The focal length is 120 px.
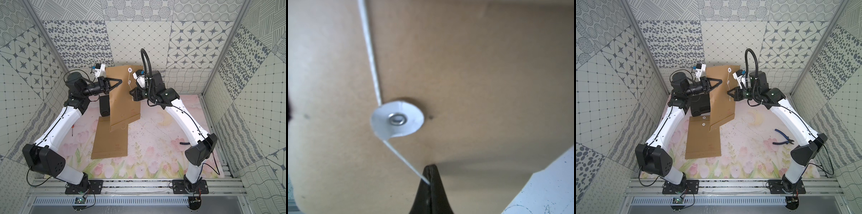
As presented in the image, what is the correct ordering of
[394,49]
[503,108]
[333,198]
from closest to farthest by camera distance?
1. [394,49]
2. [503,108]
3. [333,198]

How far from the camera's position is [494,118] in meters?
0.073

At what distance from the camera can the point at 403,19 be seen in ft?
0.139

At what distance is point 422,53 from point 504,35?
34 mm

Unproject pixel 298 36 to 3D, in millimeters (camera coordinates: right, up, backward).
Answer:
(-48, 24, -42)

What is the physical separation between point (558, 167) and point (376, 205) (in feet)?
1.489

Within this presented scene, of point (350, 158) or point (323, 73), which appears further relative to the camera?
point (350, 158)

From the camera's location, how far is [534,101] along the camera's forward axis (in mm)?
67

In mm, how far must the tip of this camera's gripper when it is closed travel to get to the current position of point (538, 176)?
407

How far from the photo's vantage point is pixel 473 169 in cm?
10.7

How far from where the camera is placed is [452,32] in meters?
0.046

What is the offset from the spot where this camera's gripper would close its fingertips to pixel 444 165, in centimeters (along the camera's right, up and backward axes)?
(1.2, 0.4, -0.3)

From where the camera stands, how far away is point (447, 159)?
0.095 meters

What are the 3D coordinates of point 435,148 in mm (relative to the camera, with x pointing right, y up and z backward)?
(3, -28, -86)

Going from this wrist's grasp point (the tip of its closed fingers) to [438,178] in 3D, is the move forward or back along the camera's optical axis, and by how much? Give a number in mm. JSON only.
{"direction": "back", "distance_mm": 17}

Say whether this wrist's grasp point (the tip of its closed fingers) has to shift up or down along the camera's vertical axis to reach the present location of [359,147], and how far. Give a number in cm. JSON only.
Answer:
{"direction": "up", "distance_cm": 2.5}

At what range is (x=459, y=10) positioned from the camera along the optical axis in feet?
0.140

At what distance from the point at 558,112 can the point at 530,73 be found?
40 millimetres

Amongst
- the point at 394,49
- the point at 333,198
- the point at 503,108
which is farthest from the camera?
the point at 333,198

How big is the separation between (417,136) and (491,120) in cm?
4.7

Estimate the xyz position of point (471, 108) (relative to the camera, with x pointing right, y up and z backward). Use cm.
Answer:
(2.2, -0.1, -6.7)

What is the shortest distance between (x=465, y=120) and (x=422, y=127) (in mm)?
26

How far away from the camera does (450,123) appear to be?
0.073 m

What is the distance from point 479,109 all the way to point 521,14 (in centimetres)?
4.2

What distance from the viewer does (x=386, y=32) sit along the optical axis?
0.044 metres

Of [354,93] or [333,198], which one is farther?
[333,198]

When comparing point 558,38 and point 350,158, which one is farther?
point 350,158
